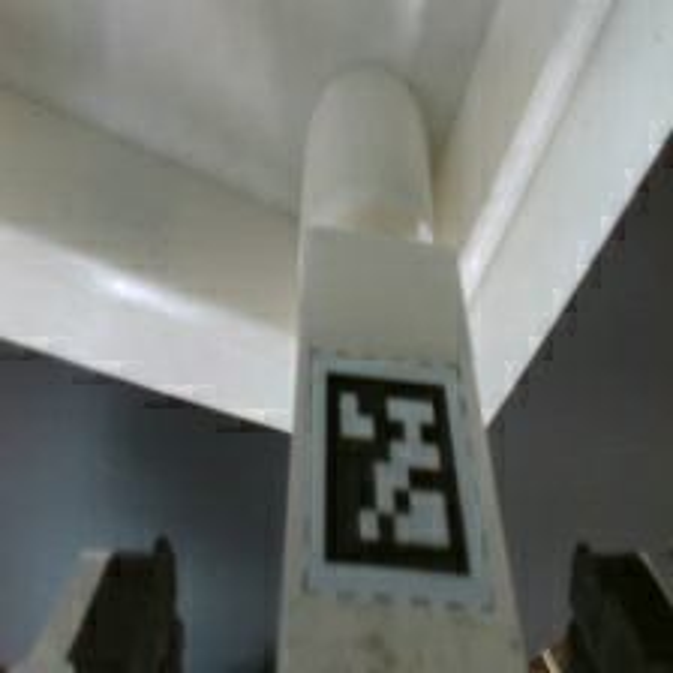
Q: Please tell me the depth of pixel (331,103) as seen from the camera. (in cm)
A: 11.5cm
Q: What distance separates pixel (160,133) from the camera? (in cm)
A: 12.5cm
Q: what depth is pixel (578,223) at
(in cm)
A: 10.3cm
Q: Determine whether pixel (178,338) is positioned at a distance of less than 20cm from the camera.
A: yes
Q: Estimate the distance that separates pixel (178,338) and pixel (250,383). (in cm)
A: 2.1cm
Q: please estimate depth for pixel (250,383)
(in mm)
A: 134mm
